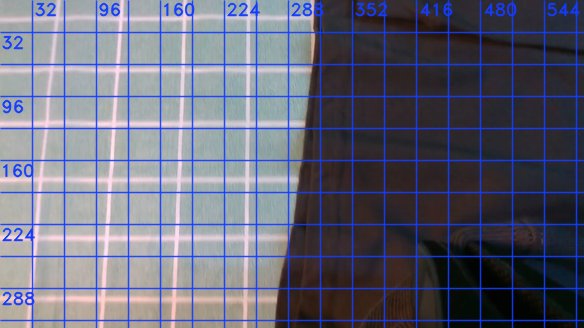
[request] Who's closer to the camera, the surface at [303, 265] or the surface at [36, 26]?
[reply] surface at [303, 265]
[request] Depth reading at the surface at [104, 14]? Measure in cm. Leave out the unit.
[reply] 31.3
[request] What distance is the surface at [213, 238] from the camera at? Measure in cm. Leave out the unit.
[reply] 28.1
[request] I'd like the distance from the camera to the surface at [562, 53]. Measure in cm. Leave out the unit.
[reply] 27.9
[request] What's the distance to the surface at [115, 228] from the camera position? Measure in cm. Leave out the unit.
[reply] 28.6
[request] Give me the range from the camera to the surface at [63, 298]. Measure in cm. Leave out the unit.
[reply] 28.1
